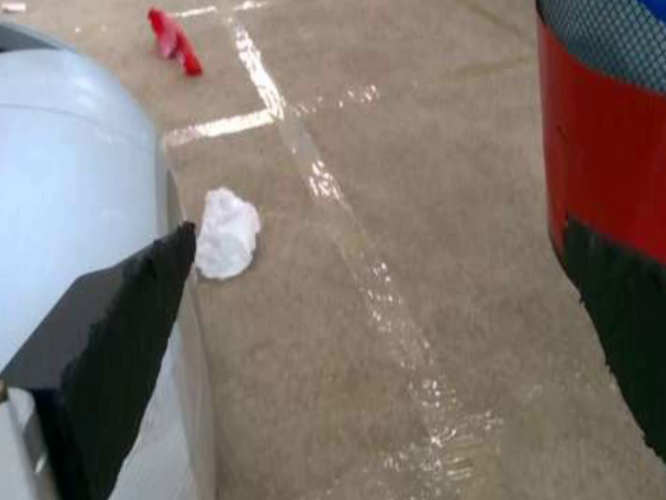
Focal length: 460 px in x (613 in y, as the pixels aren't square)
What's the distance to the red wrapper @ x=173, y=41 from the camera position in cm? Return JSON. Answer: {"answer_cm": 101.1}
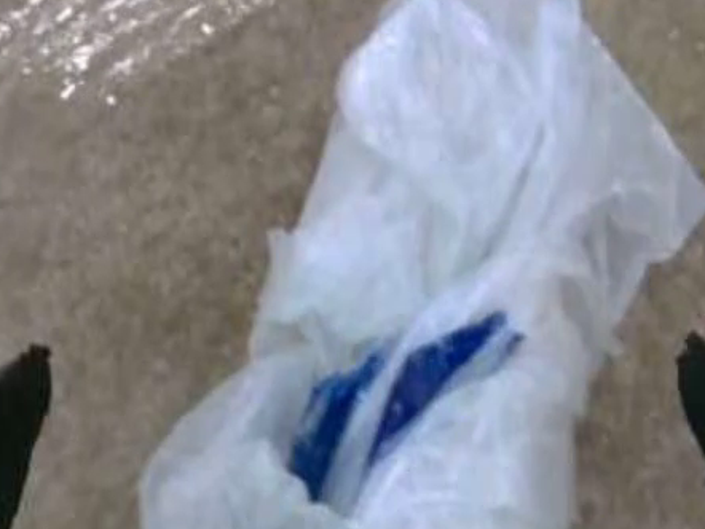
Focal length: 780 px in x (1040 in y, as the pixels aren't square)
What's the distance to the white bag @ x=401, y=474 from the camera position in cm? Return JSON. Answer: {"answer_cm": 10.8}
